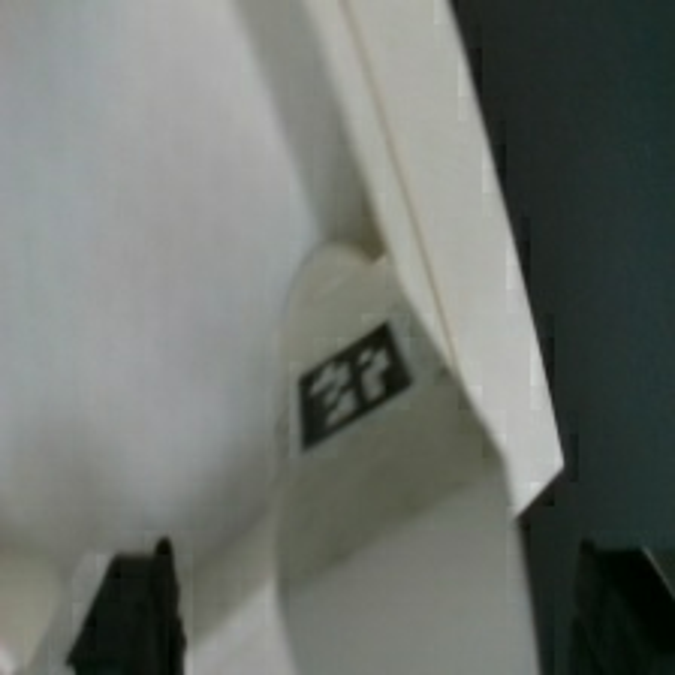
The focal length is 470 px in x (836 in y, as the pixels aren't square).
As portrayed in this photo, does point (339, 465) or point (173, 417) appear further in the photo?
point (173, 417)

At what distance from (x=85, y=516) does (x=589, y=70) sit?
0.175 metres

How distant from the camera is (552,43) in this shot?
14.5 centimetres

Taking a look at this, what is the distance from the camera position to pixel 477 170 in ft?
0.388

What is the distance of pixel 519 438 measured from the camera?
13.3 centimetres

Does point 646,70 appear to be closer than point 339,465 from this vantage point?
No

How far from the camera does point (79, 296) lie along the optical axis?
0.137 m

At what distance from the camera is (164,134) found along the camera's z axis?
13.2cm

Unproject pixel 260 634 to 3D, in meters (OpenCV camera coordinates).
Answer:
(-0.023, 0.048, 0.135)

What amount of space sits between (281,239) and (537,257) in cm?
8.3

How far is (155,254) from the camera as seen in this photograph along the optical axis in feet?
0.451

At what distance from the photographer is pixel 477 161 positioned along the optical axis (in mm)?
118

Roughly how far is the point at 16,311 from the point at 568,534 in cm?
18.6

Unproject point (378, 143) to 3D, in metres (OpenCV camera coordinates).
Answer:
(0.009, -0.026, 0.114)

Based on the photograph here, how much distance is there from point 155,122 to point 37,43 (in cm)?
3.0

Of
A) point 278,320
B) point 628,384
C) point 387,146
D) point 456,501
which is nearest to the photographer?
point 456,501

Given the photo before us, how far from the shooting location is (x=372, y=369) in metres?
0.089

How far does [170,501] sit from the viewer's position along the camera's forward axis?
5.98 inches

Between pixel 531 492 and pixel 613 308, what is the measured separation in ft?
0.182

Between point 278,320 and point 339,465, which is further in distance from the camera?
point 278,320

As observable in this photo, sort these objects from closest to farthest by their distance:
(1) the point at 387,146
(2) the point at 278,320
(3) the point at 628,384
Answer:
(1) the point at 387,146
(2) the point at 278,320
(3) the point at 628,384

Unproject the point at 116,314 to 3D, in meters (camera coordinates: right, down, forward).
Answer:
(-0.066, -0.003, 0.139)

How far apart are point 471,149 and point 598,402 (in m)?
0.088
